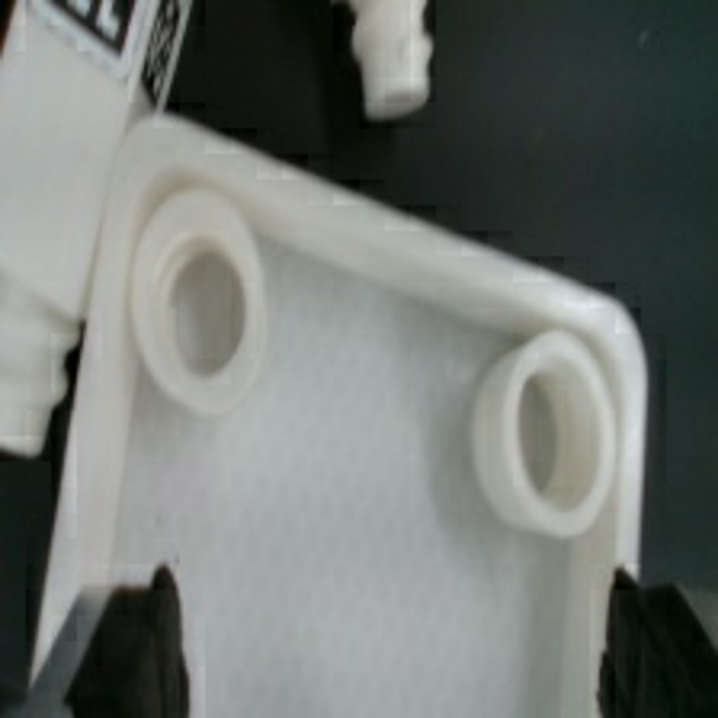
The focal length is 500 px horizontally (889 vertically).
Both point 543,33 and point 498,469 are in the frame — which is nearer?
point 498,469

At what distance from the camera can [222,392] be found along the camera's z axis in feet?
0.446

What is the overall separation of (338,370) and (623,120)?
4.73 inches

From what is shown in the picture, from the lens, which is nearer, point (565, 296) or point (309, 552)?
point (565, 296)

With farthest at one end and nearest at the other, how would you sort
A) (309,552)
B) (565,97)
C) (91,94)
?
1. (565,97)
2. (309,552)
3. (91,94)

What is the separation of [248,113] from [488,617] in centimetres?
12.6

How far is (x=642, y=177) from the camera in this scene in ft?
0.629

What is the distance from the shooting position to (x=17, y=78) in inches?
5.10

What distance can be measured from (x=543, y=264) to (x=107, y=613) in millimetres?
156

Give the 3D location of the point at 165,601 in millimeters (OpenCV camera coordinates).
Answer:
(-31, 22, 79)

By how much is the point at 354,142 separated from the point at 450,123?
0.114 feet

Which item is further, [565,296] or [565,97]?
[565,97]

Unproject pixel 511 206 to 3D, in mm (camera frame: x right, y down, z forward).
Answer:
(53, -30, 182)

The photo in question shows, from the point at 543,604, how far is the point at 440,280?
0.080 meters

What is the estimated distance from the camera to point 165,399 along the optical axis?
15.9 centimetres

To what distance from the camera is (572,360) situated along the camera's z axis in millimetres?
144

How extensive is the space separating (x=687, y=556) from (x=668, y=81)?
0.102 meters

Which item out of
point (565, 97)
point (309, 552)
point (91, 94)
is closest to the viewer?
point (91, 94)

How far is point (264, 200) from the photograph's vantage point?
138 mm

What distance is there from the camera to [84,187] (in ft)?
0.435

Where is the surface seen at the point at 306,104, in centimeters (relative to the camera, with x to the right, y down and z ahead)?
(-1.9, -4.7, 16.9)

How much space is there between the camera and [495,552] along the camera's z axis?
0.177 metres

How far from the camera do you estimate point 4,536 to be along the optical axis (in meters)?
0.154
